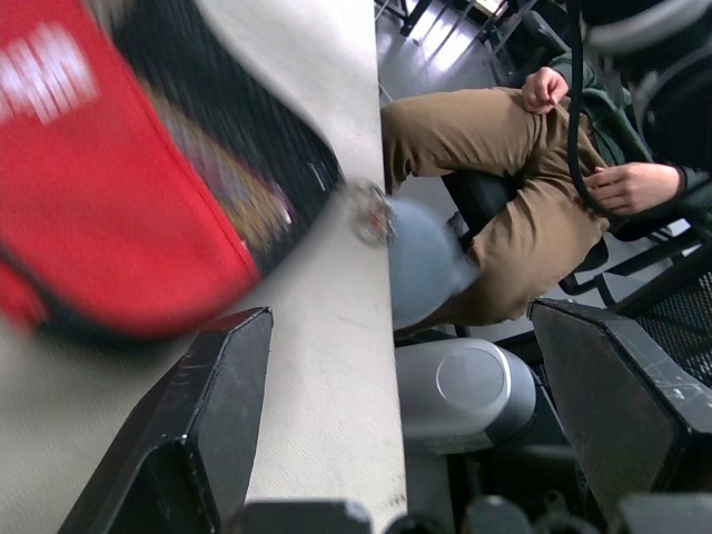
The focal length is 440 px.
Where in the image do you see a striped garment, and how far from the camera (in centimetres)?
No striped garment in this image.
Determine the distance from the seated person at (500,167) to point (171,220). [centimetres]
94 cm.
